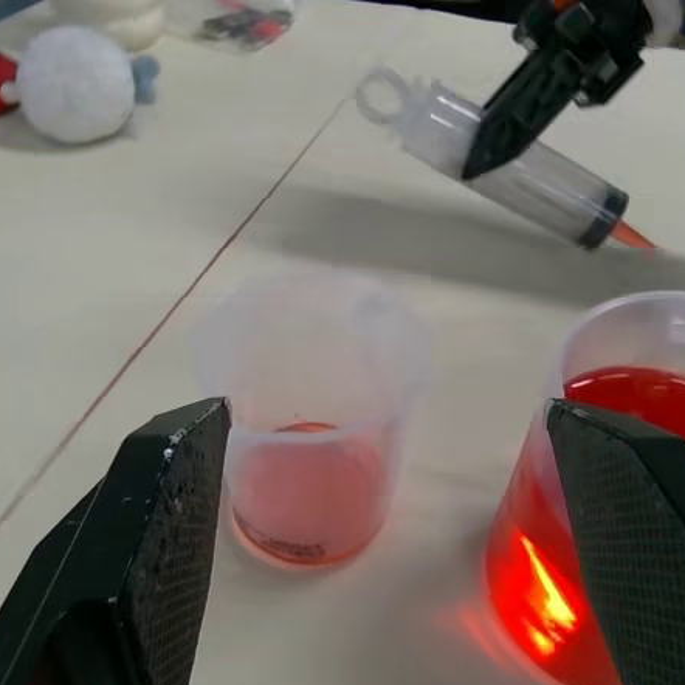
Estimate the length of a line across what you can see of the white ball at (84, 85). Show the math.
Real span: about 7.7 cm
Endpoints: (16, 85), (134, 85)
Span in pixels = 134 - 16 = 118 px
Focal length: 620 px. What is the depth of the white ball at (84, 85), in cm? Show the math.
Distance from the camera = focal length * real span / span in pixels = 620 * 7.7 / 118 = 40.5 cm
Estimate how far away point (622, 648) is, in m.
0.078
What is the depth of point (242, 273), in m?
0.344
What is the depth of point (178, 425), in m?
0.084
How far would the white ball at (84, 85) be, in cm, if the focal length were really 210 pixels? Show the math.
Distance from the camera = focal length * real span / span in pixels = 210 * 7.7 / 118 = 13.7 cm
